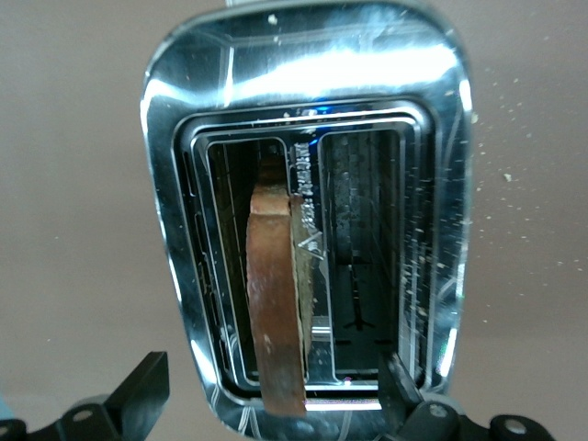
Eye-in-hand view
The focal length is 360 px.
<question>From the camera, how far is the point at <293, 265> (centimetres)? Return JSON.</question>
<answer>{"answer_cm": 13.8}</answer>
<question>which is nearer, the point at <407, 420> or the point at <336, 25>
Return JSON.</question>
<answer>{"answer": "point at <407, 420>"}</answer>
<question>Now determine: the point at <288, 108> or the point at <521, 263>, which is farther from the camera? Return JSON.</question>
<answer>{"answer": "point at <521, 263>"}</answer>
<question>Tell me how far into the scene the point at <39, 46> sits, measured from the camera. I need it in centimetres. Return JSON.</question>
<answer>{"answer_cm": 32.3}</answer>
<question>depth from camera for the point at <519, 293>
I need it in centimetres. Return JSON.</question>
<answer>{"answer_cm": 37.0}</answer>
